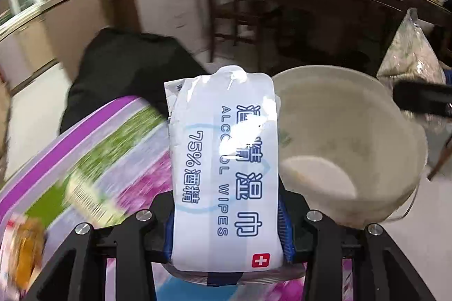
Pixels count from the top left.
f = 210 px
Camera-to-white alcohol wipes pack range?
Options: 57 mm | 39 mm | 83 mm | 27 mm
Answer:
83 mm
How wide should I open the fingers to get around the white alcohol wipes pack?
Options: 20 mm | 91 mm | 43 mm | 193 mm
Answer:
43 mm
